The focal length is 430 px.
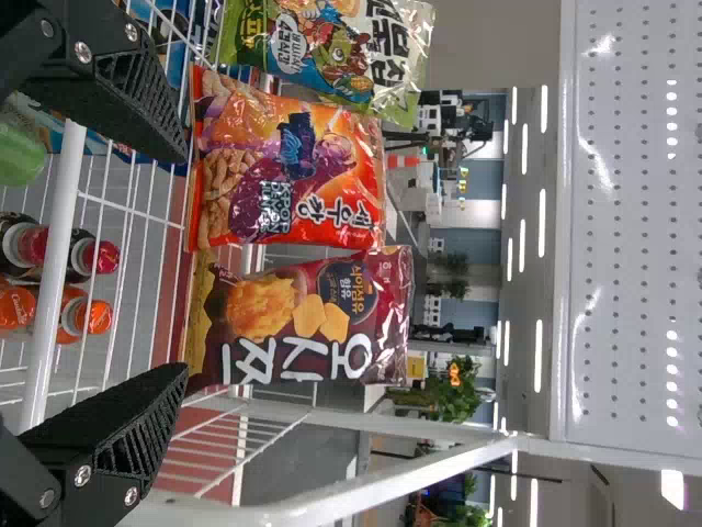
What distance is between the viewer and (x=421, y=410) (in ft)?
21.367

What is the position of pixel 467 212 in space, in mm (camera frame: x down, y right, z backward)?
(-826, 1900, -7350)

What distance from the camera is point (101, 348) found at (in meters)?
0.527

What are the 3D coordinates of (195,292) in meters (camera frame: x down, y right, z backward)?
(0.029, -0.147, -0.397)

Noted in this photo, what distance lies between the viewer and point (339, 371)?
0.419m

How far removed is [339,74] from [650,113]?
32.0 cm

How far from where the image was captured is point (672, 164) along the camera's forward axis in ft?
1.368

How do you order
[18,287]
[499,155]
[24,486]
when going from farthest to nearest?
[499,155]
[18,287]
[24,486]

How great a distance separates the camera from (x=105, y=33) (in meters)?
0.107

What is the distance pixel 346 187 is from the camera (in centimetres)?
46.0

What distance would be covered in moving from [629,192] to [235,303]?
393 millimetres

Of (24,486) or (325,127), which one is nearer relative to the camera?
(24,486)

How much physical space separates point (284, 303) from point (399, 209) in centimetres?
625.2

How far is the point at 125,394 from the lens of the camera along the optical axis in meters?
0.118

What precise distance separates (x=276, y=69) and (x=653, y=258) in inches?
16.69

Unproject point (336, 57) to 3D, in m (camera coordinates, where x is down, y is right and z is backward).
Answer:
(-0.221, -0.021, -0.466)

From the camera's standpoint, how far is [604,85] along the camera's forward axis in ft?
1.442

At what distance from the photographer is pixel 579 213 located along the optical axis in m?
0.433

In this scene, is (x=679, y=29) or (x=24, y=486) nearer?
(x=24, y=486)

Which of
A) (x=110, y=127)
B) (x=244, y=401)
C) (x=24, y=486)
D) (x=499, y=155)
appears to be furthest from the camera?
(x=499, y=155)

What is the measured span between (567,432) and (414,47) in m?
0.448

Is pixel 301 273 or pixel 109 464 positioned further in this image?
pixel 301 273

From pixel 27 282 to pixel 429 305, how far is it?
7163 millimetres
